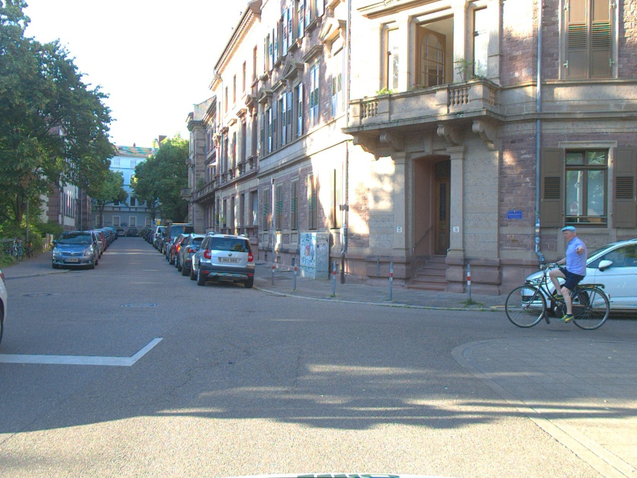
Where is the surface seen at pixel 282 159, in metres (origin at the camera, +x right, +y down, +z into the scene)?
(-1.65, -3.53, 29.85)

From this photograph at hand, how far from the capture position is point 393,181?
20.2 meters

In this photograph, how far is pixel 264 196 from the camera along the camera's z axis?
1341 inches

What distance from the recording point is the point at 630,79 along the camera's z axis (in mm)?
16874

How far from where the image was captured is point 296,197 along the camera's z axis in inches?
1104

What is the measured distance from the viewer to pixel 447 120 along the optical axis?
58.6 feet

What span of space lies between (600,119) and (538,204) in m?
2.64

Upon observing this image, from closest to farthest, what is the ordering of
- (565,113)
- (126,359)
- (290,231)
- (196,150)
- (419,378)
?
1. (419,378)
2. (126,359)
3. (565,113)
4. (290,231)
5. (196,150)

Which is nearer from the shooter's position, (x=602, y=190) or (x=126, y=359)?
(x=126, y=359)

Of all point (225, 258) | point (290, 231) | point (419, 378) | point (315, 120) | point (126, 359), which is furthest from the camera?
point (290, 231)

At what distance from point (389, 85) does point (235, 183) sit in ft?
76.4

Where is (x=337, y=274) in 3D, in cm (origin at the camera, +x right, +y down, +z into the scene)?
(66, 114, 2200)

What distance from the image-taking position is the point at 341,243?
22.1 metres

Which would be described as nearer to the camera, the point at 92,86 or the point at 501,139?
the point at 501,139

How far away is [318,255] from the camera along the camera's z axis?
75.4 ft

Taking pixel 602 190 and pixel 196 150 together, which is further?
pixel 196 150

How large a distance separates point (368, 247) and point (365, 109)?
4175mm

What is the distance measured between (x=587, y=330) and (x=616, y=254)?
3551 millimetres

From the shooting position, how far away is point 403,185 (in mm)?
19830

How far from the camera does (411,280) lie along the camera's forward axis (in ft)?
64.3

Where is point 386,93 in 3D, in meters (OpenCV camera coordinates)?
(2.03, -4.14, 19.11)

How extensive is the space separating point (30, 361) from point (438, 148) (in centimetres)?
1502

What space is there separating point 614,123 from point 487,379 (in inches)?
505
